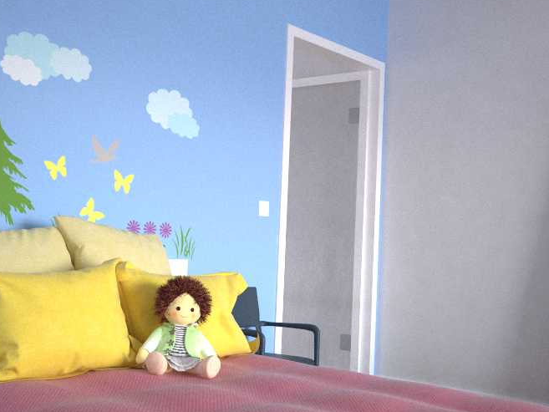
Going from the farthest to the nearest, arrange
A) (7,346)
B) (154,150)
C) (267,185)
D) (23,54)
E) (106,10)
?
(267,185) → (154,150) → (106,10) → (23,54) → (7,346)

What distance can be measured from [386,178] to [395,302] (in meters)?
0.81

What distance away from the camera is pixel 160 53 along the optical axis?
11.2 ft

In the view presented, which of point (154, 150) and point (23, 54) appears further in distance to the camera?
point (154, 150)

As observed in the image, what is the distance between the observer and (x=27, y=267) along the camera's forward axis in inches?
97.3

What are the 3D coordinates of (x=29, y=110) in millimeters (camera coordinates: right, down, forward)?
(-964, -375, 2879)

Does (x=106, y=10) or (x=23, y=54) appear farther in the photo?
(x=106, y=10)

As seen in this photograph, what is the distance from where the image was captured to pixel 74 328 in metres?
2.21

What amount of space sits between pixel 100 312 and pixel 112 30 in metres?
1.43

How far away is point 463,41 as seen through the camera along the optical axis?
4633mm

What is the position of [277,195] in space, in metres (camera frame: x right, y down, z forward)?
(0.02, -0.06, 4.08)

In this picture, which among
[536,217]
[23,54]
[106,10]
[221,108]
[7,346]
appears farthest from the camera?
[536,217]

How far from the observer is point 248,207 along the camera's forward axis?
3.89m

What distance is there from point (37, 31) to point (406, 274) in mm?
2813

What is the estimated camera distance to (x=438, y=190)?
4.67 metres

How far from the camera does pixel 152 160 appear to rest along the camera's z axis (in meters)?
3.37

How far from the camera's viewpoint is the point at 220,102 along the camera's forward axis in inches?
147

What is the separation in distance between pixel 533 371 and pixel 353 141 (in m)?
1.81

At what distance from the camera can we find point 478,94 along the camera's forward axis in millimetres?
4550

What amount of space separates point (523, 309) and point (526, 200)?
62cm

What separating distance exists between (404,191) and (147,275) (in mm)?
2601

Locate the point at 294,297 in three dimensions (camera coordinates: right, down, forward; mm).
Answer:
(138, 638, 5139)

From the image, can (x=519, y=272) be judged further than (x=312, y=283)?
No
